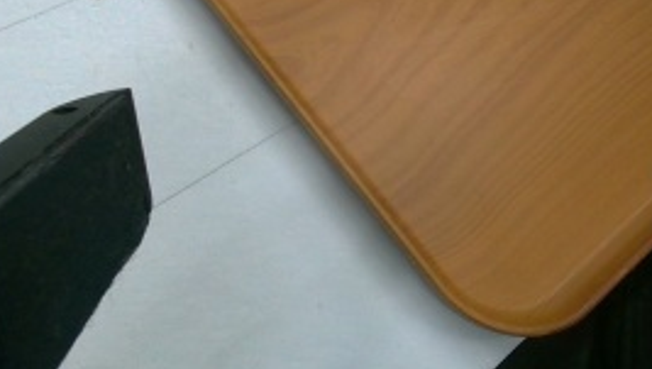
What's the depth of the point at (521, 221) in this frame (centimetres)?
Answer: about 18.2 cm
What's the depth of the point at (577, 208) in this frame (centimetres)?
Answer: about 18.5 cm
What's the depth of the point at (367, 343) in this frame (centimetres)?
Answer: about 16.6 cm
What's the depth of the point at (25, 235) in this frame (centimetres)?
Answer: about 6.5 cm
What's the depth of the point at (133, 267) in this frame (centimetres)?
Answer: about 17.0 cm
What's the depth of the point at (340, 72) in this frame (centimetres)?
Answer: about 20.0 cm
